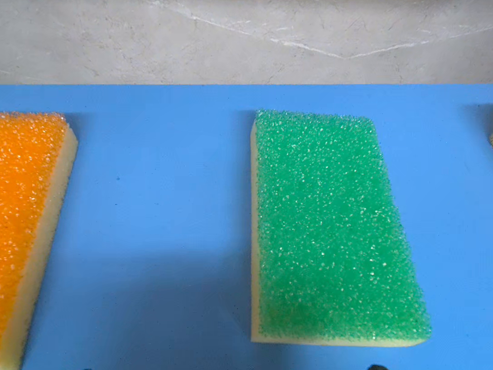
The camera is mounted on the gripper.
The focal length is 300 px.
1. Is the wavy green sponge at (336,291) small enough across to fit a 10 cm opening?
yes
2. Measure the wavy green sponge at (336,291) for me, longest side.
11.3 cm
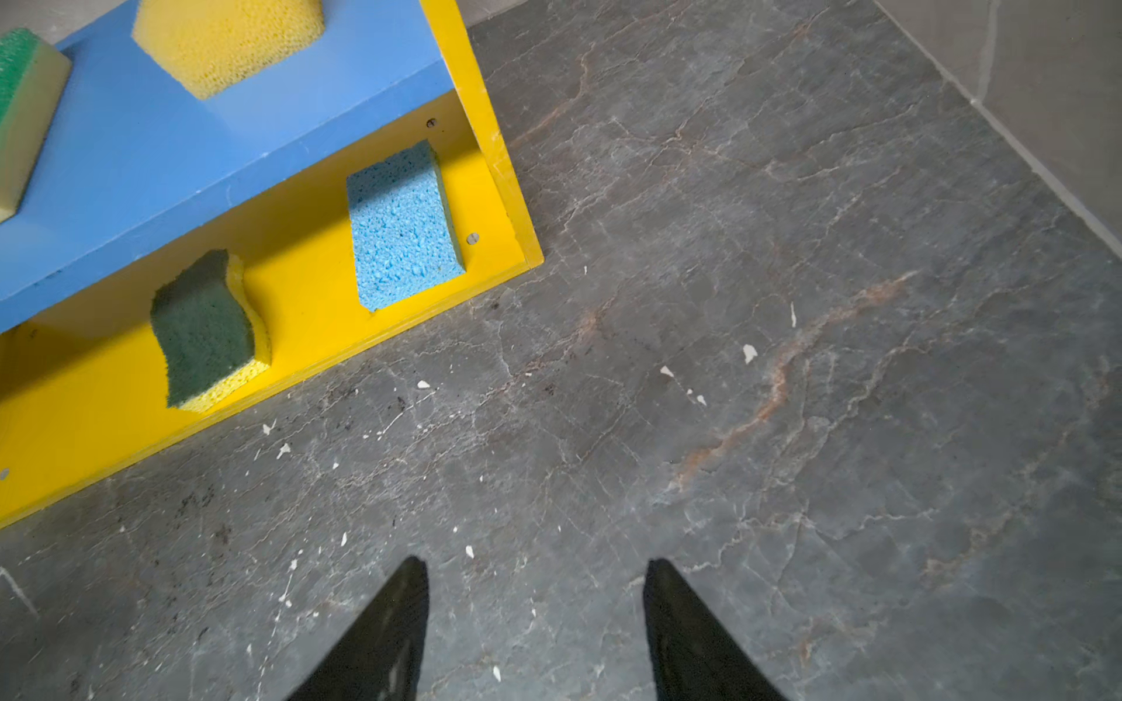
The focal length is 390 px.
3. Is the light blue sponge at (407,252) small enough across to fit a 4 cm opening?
no
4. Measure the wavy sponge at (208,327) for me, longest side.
11.0 cm
